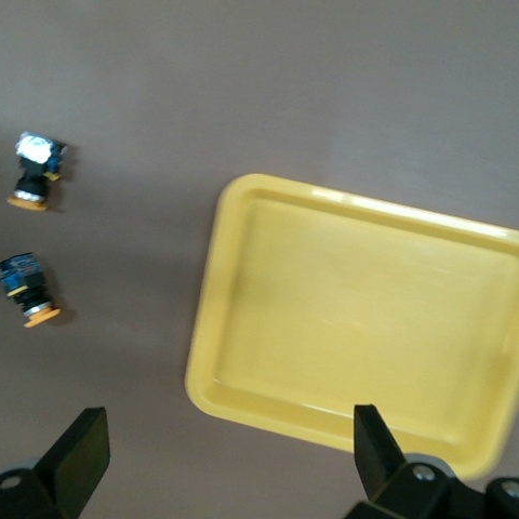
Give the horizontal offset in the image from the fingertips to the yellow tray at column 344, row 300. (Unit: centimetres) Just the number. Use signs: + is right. 10.5
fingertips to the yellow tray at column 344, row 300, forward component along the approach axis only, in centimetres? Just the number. 28.2
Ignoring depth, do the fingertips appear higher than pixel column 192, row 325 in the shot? no
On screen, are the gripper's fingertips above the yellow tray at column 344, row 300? no
